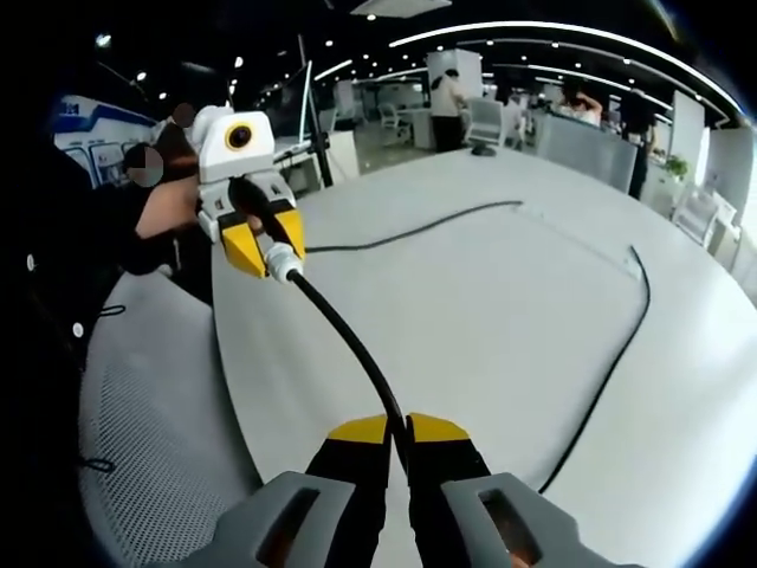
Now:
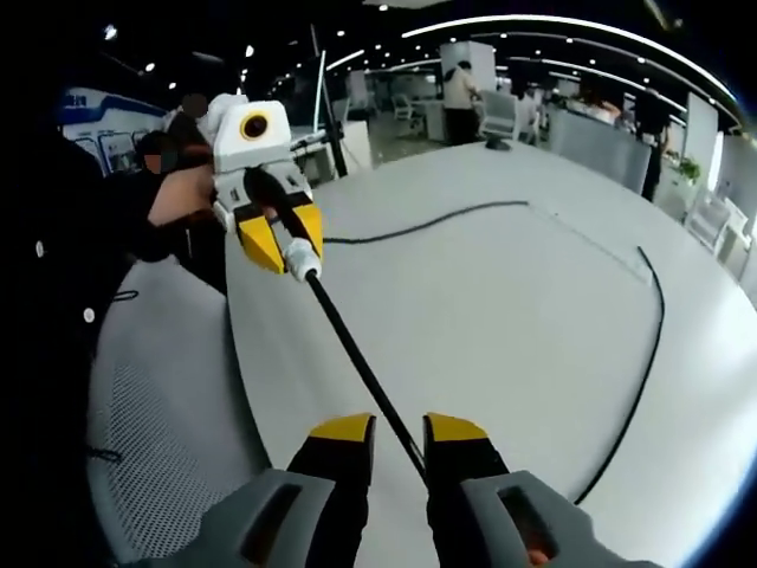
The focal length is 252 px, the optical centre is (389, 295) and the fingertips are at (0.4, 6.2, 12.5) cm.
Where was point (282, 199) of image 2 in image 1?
[265, 207]
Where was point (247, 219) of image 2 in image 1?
[231, 226]
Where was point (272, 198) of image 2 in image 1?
[256, 206]
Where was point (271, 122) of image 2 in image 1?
[255, 132]
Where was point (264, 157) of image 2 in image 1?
[248, 167]
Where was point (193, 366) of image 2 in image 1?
[179, 377]
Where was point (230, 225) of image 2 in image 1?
[214, 233]
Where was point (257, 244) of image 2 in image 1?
[239, 249]
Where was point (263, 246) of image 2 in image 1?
[244, 251]
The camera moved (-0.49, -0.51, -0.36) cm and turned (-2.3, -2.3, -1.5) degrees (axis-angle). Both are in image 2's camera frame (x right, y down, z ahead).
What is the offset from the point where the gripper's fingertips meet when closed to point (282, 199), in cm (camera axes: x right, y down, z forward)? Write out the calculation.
Match in image 1: (265, 207)
Lens distortion: too large to triangulate
Depth: about 17.9 cm
Right of the camera: about -8.6 cm
Down from the camera: about -7.7 cm
From the fingertips = (right, down, depth) - fingertips = (-8.6, -7.7, 17.9) - (0.4, 6.2, 12.5) = (-9.0, -13.9, 5.4) cm
Between the fingers? no
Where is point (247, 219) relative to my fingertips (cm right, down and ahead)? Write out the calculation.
Match in image 1: (231, 226)
Lens distortion: too large to triangulate
Depth: about 15.5 cm
Right of the camera: about -10.2 cm
Down from the camera: about -5.5 cm
From the fingertips = (right, down, depth) - fingertips = (-10.2, -5.5, 15.5) - (0.4, 6.2, 12.5) = (-10.6, -11.7, 3.0) cm
Between the fingers? no
